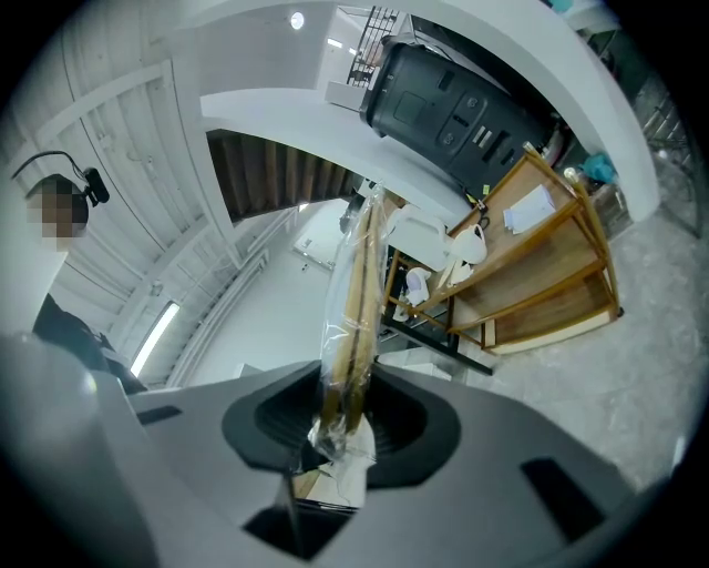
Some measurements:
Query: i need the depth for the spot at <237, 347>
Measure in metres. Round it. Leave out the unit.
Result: 2.5
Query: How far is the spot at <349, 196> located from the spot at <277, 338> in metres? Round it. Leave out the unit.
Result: 2.9
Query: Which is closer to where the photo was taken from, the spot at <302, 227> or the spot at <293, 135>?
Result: spot at <293, 135>
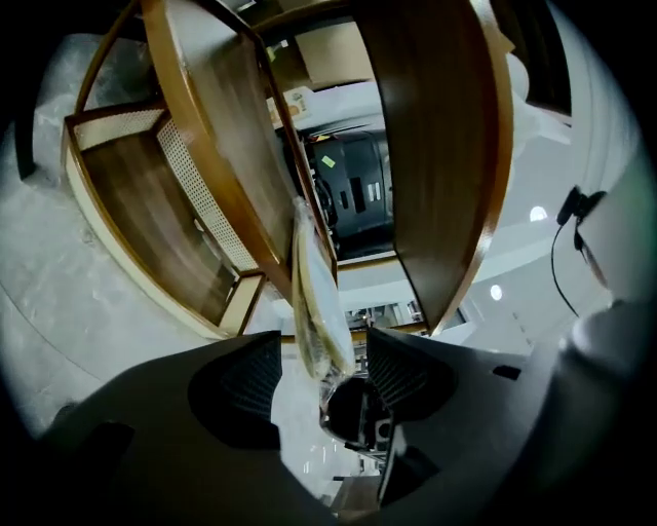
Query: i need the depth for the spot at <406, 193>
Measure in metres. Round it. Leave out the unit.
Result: 0.3
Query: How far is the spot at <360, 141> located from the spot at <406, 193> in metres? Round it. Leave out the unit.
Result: 0.6
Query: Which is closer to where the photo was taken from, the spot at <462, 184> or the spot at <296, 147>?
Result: spot at <462, 184>
